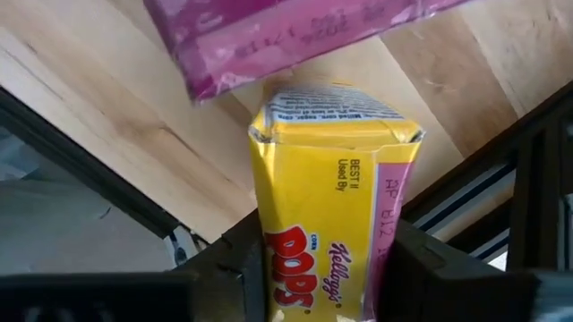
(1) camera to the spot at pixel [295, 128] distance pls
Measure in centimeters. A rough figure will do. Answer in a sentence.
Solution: The estimated depth of the spot at pixel [295, 128] from the camera is 7cm.
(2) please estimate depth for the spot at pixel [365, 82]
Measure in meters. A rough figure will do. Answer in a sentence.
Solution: Relative to the camera, the spot at pixel [365, 82] sits at a depth of 0.18m.
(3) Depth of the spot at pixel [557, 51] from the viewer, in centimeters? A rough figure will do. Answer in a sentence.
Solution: Along the camera's viewing axis, the spot at pixel [557, 51] is 18cm out.
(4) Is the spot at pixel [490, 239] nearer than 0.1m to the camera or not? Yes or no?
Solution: no
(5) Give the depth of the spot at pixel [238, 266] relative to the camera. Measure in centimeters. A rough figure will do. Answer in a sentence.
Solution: In camera coordinates, the spot at pixel [238, 266] has a depth of 6cm.
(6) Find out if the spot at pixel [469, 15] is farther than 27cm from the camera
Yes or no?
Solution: no
